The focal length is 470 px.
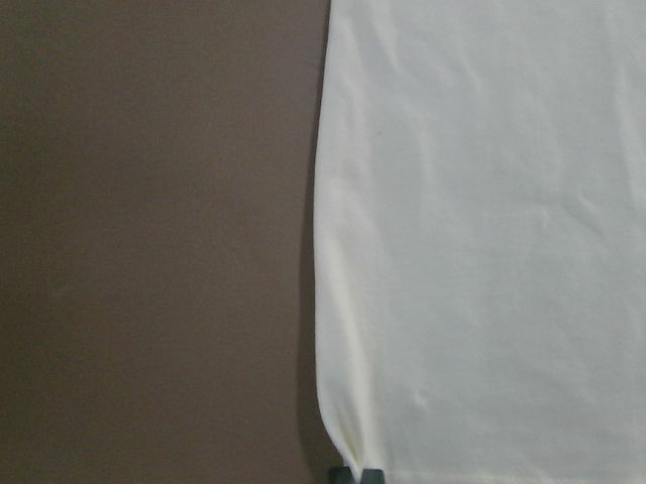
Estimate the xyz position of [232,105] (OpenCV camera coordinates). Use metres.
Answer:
(-0.035, -0.054, 0.180)

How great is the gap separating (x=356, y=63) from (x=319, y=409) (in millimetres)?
133

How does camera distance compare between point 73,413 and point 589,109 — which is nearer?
point 73,413

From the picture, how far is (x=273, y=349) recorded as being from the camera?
0.544 feet

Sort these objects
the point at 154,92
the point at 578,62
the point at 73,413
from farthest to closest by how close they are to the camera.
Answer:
the point at 578,62 > the point at 154,92 > the point at 73,413

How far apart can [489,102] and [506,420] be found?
124 mm

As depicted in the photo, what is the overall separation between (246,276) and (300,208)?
0.03 meters

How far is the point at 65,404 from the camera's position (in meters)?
0.16

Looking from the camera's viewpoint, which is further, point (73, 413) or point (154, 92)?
point (154, 92)

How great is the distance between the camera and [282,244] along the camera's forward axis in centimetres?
17.3

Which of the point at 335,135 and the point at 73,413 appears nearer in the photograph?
the point at 73,413

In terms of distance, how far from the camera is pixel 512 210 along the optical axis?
18.4cm

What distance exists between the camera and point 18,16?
0.18 meters

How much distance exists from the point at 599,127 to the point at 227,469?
19.5cm

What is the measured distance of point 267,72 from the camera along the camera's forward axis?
0.18 meters

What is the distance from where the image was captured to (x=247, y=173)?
17.6 centimetres

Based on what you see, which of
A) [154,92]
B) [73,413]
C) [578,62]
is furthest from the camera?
[578,62]

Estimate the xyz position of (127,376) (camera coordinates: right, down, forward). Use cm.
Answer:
(-6.7, 4.5, 15.9)

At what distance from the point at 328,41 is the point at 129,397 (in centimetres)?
15.3

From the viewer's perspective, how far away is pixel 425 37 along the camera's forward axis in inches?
7.60

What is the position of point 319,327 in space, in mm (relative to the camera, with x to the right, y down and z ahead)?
(-1, 30, 168)

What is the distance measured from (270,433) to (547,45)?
191 millimetres

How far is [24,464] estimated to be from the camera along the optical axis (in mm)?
151
